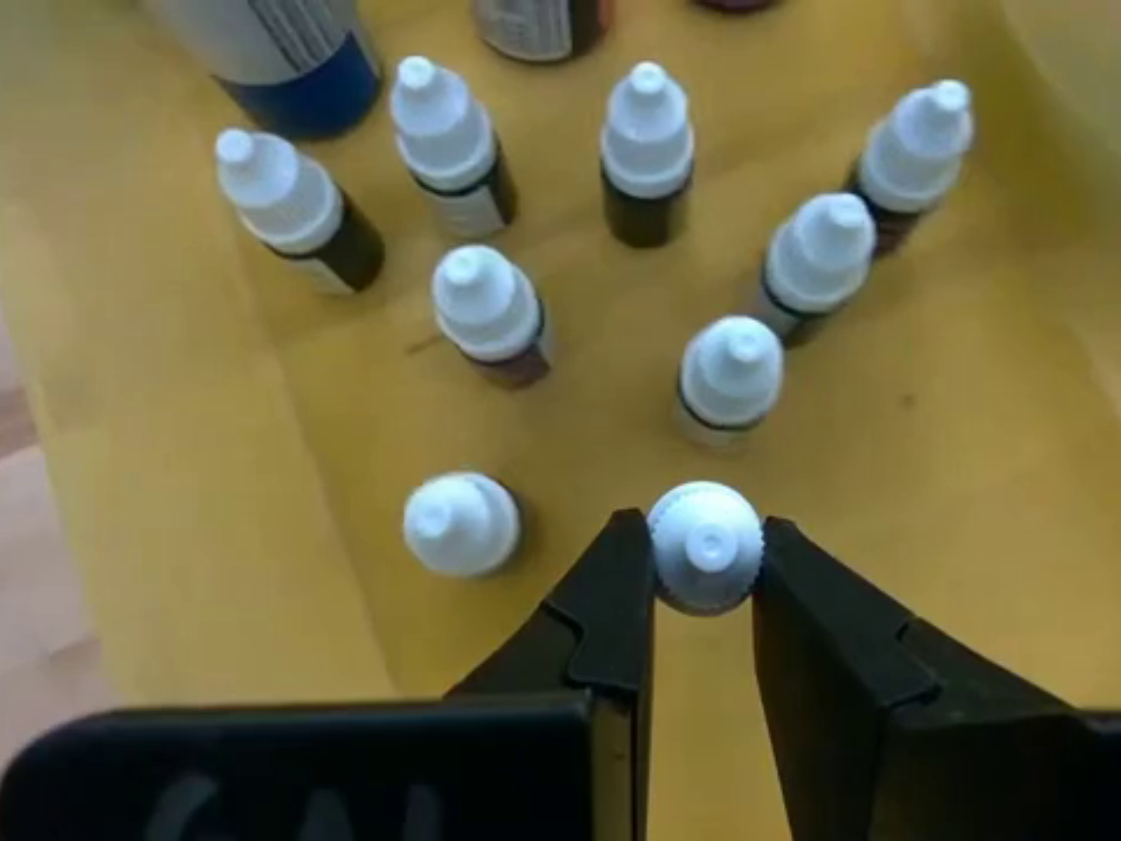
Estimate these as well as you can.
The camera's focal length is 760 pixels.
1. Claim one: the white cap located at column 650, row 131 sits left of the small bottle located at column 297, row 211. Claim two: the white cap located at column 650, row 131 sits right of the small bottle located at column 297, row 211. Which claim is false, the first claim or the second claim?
The first claim.
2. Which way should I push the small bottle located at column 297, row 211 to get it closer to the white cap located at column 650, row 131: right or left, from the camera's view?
Right.
